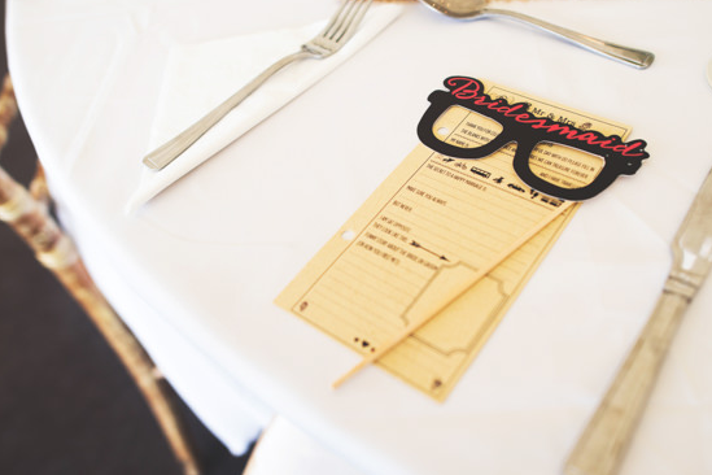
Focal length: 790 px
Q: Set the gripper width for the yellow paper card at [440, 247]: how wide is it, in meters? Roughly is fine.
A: roughly 0.11 m
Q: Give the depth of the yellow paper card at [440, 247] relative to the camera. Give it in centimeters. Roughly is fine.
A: Maybe 41 cm.
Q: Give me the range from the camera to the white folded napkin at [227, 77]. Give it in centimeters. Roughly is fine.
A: About 53 cm from the camera.
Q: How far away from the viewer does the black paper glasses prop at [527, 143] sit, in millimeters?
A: Roughly 444 mm from the viewpoint.
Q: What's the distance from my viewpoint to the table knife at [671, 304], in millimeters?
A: Roughly 366 mm from the viewpoint.
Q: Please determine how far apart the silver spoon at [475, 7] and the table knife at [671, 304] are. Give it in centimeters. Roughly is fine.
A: Around 27 cm, point to point.
